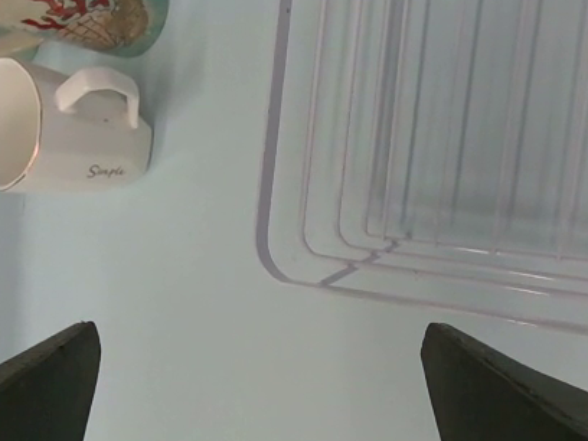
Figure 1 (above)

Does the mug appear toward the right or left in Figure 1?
left
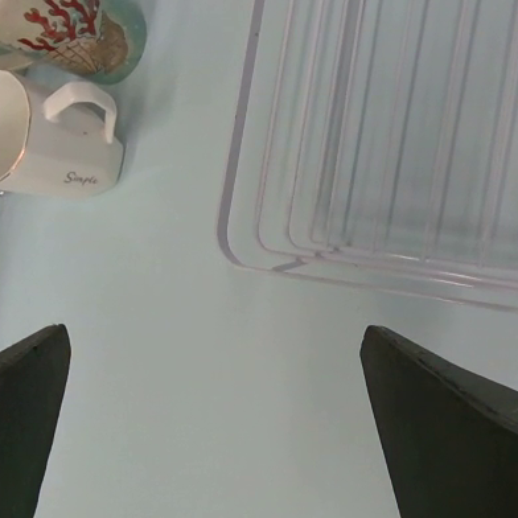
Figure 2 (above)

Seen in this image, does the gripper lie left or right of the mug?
right
